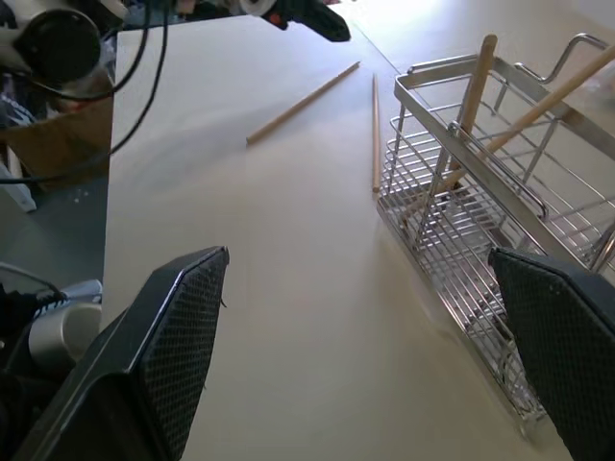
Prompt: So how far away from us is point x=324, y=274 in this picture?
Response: 32.1 cm

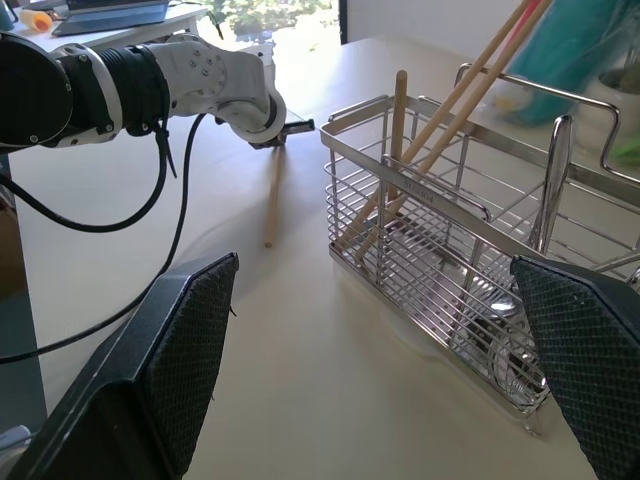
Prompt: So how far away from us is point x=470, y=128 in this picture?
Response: 27.7 cm

